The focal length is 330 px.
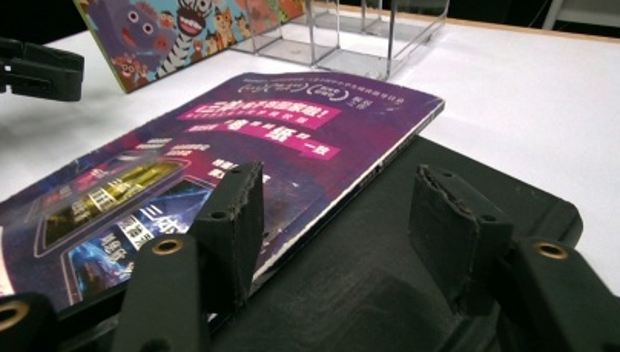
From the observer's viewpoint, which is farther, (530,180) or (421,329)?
(530,180)

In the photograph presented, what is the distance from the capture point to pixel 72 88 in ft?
0.851

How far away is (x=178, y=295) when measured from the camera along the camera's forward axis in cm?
5.6

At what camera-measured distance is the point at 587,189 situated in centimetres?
18.9

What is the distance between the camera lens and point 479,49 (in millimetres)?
337

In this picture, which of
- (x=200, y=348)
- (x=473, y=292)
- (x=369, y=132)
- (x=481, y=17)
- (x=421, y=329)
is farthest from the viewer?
(x=481, y=17)

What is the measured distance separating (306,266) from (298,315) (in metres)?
0.019

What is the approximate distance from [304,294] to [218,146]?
0.315ft

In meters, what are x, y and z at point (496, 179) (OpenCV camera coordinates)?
(0.083, 0.001, 0.147)

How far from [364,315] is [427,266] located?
0.088 feet

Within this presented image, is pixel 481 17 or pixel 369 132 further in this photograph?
pixel 481 17

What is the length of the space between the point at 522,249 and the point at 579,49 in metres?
0.361

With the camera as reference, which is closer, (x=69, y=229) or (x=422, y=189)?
(x=422, y=189)

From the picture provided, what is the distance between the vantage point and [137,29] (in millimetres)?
314

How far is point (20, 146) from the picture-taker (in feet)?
0.894

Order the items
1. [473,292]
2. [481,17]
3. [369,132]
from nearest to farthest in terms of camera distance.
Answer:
[473,292]
[369,132]
[481,17]

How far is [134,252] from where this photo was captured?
13.1 cm

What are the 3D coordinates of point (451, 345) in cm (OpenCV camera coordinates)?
(4.2, 5.0, 9.9)

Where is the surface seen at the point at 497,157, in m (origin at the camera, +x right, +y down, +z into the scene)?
(0.122, -0.012, 0.215)

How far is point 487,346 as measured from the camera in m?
0.098

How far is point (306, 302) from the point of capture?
11.2 centimetres

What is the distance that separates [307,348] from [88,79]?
1.284 ft
